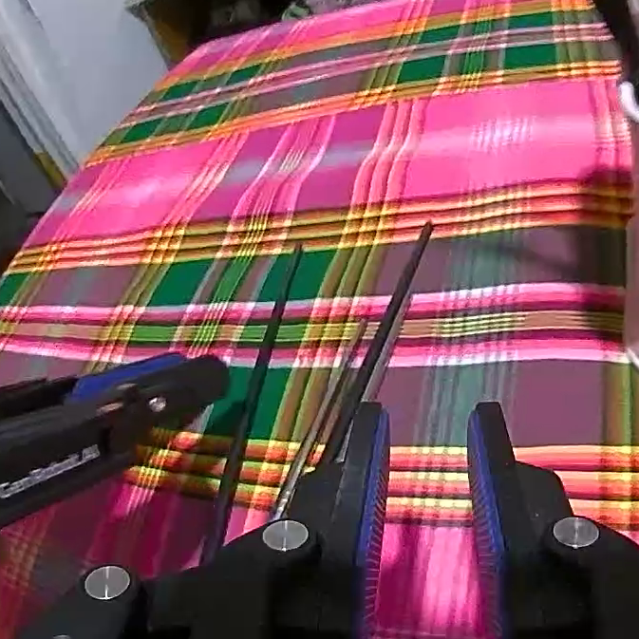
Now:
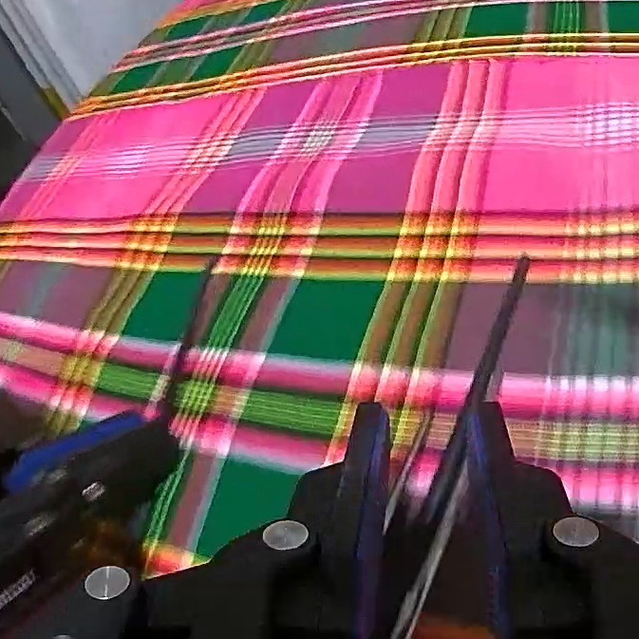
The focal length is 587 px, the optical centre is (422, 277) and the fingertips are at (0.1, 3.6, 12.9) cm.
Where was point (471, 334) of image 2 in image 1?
[391, 273]
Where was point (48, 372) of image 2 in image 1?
[89, 339]
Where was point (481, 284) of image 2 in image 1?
[400, 243]
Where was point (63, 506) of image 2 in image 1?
[129, 403]
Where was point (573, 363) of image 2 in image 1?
[458, 282]
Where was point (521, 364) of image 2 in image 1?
[425, 287]
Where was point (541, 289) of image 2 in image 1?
[440, 241]
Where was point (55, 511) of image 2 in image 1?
[122, 402]
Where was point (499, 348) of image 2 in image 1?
[410, 280]
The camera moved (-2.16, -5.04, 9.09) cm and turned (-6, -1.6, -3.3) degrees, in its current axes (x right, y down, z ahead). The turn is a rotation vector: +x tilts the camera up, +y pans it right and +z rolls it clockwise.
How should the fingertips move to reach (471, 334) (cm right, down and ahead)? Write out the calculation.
In image 1: (391, 273)
Lens distortion: small
With the camera's turn undone = (391, 273) rotated by (6, 1.6, 3.3) degrees = (409, 210)
Shift in y = 210 - 334 = -124 px
Pixels from centre = 210 - 277 = -67 px
Depth = (focal length × move down - pixels from centre × move ahead) / shift = (587 × (-5.04) - (-67) × 9.09) / (-124) = (-2958.48 - (-609.03)) / (-124) = -2349.45 / (-124) = 18.9 cm
Right of the camera = (x - centre x) × depth / focal length = (471 - 422) × 18.9 / 587 = 1.6 cm
Down from the camera = (y - centre y) × depth / focal length = (334 - 277) × 18.9 / 587 = 1.8 cm
Offset = (right, down, depth) - fingertips = (1.6, 1.8, 18.9) - (0.1, 3.6, 12.9) = (1.5, -1.8, 6.0) cm
Between the fingers? no
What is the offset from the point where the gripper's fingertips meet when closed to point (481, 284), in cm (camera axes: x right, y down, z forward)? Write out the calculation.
In image 1: (400, 243)
Lens distortion: small
With the camera's turn undone = (400, 243) rotated by (6, 1.6, 3.3) degrees = (420, 180)
Shift in y = 180 - 284 = -104 px
Pixels from centre = 180 - 277 = -97 px
Depth = (focal length × move down - pixels from centre × move ahead) / shift = (587 × (-5.04) - (-97) × 9.09) / (-104) = (-2958.48 - (-881.73)) / (-104) = -2076.75 / (-104) = 20.0 cm
Right of the camera = (x - centre x) × depth / focal length = (481 - 422) × 20.0 / 587 = 2.0 cm
Down from the camera = (y - centre y) × depth / focal length = (284 - 277) × 20.0 / 587 = 0.2 cm
Offset = (right, down, depth) - fingertips = (2.0, 0.2, 20.0) - (0.1, 3.6, 12.9) = (1.9, -3.4, 7.1) cm
Between the fingers? no
